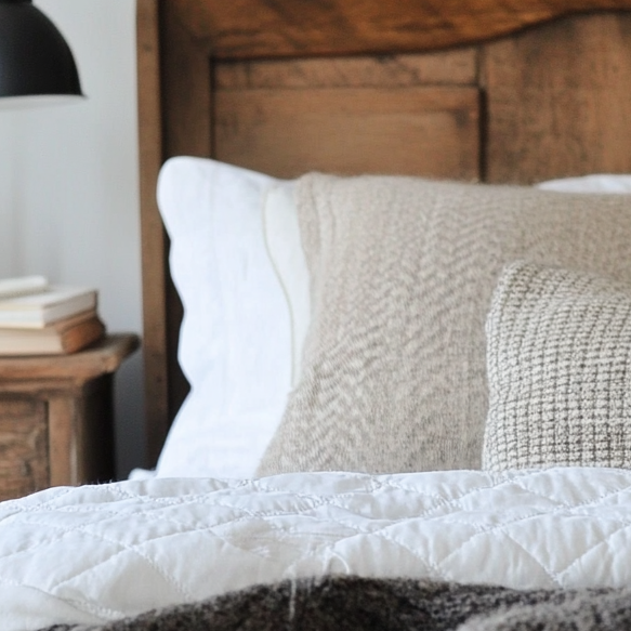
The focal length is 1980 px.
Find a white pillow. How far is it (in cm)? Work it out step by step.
Location: (226, 316)
Edges: (221, 161), (229, 475)
Size in the image = √((229 - 221)² + (475 - 161)²) = 314 px
True size ≈ 37.5 cm
Depth = focal length · true size / size in the image = 1980 · 37.5 / 314 = 236.5 cm
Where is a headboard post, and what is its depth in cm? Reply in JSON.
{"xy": [149, 204], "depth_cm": 255.6}
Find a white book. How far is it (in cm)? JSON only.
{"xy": [15, 307], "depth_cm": 240.4}
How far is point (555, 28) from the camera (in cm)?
253.0
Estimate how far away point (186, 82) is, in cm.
258.3
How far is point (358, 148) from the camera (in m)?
2.57
